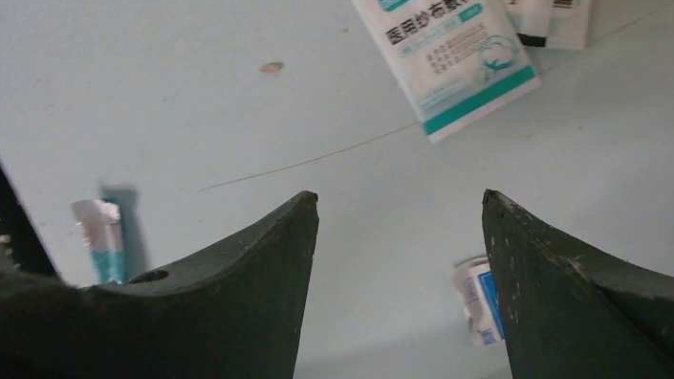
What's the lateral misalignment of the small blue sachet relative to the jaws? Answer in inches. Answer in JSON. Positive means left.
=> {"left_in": -1.6}
